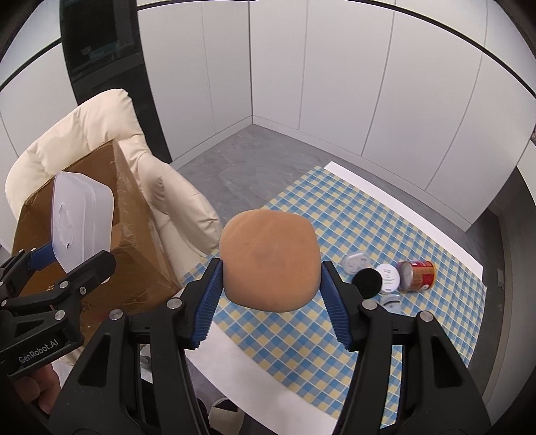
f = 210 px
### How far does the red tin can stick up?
53 millimeters.

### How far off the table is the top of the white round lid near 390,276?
17 millimeters.

